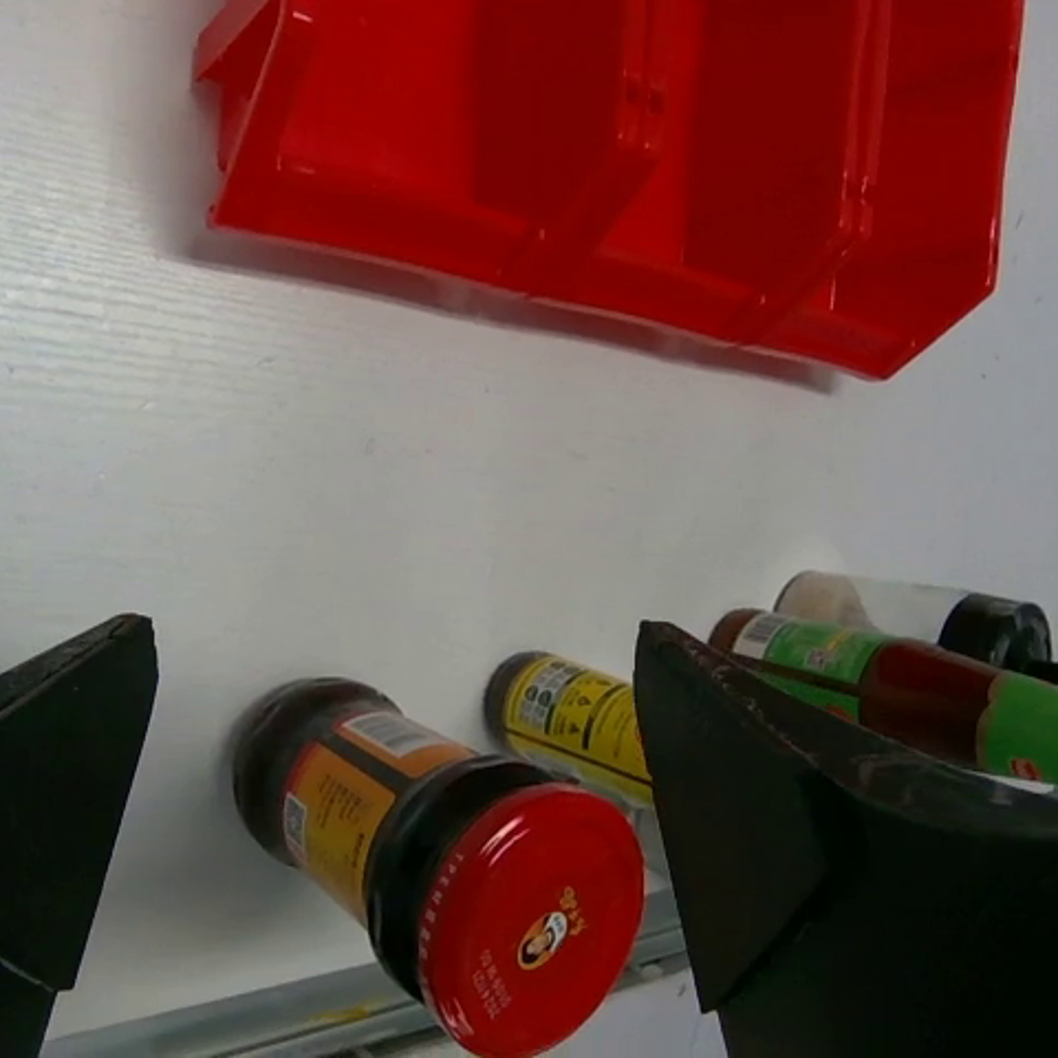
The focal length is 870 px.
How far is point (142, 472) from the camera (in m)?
0.274
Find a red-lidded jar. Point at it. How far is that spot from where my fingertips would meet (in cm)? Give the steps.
Where the fingertips would meet: at (390, 635), depth ~ 14.9 cm
Red-lidded jar: at (439, 847), depth ~ 20.3 cm
Forward = object depth - fingertip depth = 20.3 - 14.9 = 5.4 cm
Right of the fingertips ~ 1.0 cm
Down from the fingertips ~ 5.6 cm
Total distance = sqrt(forward**2 + right**2 + down**2) = sqrt(5.4**2 + 1.0**2 + 5.6**2) = 7.8 cm
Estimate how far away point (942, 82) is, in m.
0.415
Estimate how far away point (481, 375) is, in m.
0.342
